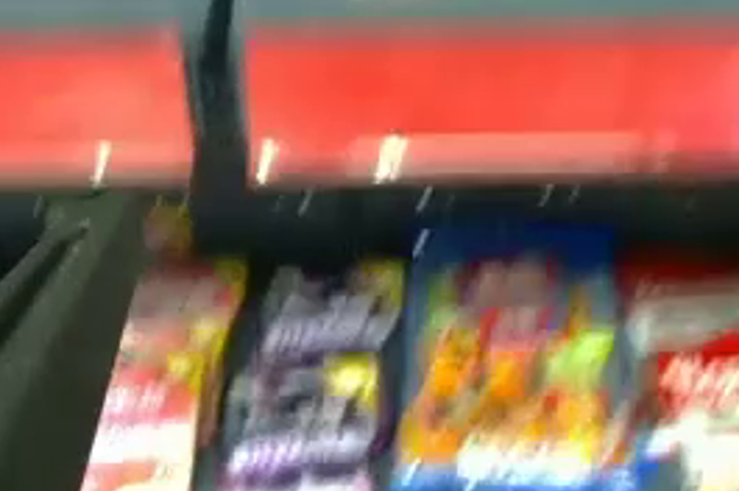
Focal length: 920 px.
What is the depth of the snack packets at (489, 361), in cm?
64.4
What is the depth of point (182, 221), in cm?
73.2
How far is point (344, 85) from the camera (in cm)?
26.9
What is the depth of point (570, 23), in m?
0.263
